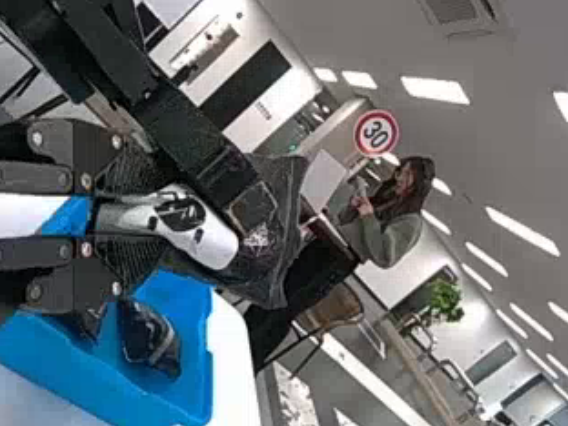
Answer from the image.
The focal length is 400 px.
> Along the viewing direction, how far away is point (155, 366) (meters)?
0.458
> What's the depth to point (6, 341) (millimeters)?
326
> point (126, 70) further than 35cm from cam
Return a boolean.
false
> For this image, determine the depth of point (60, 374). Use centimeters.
34.7
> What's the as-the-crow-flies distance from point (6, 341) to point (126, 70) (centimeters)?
27.5
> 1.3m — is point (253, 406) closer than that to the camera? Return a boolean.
true
